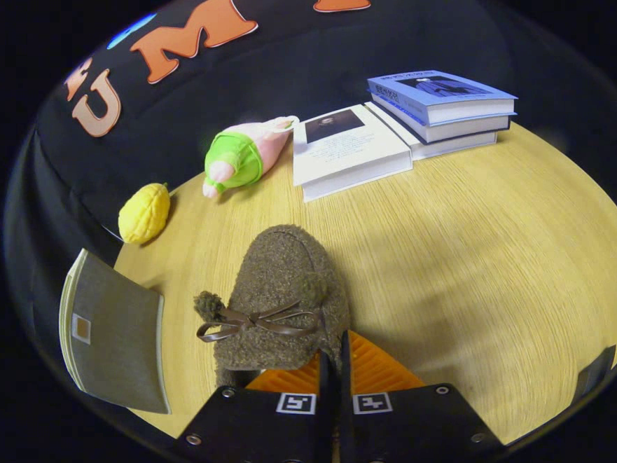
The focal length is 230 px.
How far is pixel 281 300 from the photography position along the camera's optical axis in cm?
13.6

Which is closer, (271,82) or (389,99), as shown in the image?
(389,99)

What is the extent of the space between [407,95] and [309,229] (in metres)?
0.245

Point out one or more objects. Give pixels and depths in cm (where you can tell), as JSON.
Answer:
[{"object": "wooden table", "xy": [477, 258], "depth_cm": 17.0}, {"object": "grey storage box", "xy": [117, 334]}, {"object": "brown fuzzy shoe", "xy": [281, 293], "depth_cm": 13.9}, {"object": "yellow corn-like toy", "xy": [144, 213], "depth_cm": 43.4}, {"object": "white book", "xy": [348, 153], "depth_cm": 29.8}]

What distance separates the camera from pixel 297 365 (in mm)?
97

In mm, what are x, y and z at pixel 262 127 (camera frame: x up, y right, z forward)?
(189, -78, 329)

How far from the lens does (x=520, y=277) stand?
0.136 metres

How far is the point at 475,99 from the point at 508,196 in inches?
5.73

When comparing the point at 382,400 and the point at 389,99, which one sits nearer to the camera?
the point at 382,400

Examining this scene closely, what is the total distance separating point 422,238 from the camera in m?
0.210

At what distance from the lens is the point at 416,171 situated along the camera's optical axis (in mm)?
269

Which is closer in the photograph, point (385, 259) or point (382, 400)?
point (382, 400)

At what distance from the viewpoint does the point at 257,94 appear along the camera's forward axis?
1.665ft

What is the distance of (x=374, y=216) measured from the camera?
255 millimetres

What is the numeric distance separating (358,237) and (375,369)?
17.3cm

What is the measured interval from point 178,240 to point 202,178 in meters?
0.228

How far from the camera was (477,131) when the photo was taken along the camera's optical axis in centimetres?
21.9

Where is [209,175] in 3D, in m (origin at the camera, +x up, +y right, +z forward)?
(0.102, -0.160, 0.333)
